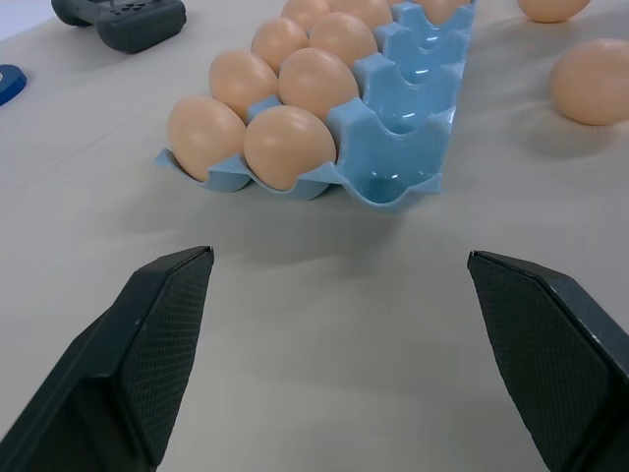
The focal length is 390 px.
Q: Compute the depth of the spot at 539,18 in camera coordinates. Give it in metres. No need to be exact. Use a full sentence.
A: In camera coordinates, the spot at 539,18 has a depth of 0.26 m.
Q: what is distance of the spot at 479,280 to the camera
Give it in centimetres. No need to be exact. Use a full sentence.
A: The distance between the lens and the spot at 479,280 is 10 cm.
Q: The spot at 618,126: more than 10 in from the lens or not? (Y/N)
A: N.
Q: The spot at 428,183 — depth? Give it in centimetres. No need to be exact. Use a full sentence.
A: In camera coordinates, the spot at 428,183 has a depth of 12 cm.
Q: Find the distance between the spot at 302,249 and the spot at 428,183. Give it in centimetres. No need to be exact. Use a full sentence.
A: The distance from the spot at 302,249 to the spot at 428,183 is 6 cm.
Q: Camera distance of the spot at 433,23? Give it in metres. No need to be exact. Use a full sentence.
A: Looking through the camera, the spot at 433,23 is about 0.25 m away.
